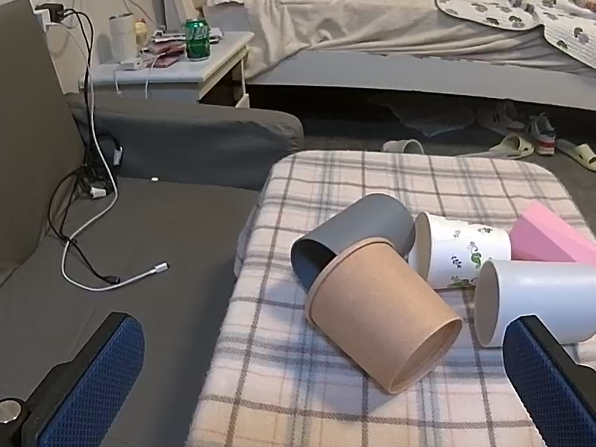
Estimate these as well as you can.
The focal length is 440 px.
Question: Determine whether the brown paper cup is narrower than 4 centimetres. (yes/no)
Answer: no

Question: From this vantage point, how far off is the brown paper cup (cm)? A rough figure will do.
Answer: It's 29 centimetres away.

